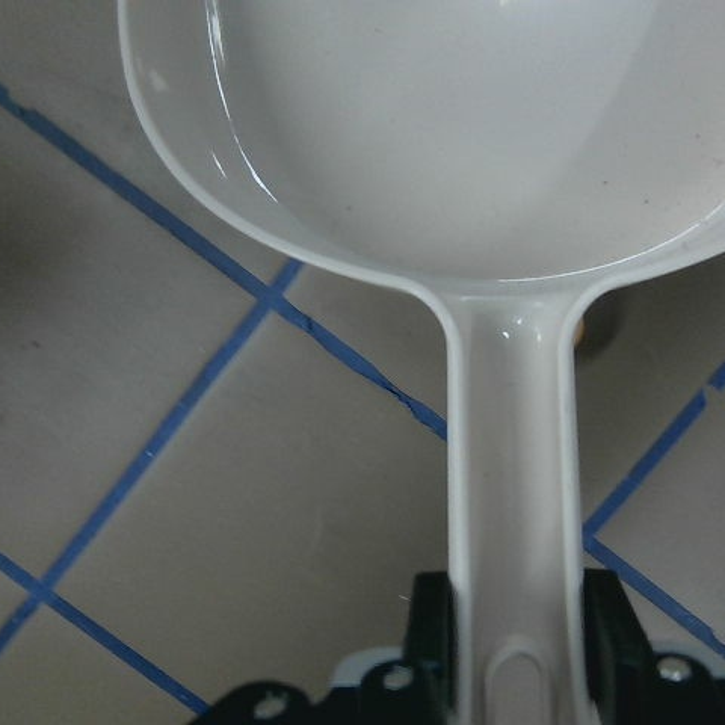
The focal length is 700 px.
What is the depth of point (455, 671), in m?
0.14
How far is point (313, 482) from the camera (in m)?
0.42
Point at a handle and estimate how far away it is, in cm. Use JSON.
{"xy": [514, 499], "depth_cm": 16.1}
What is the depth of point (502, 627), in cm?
15.2
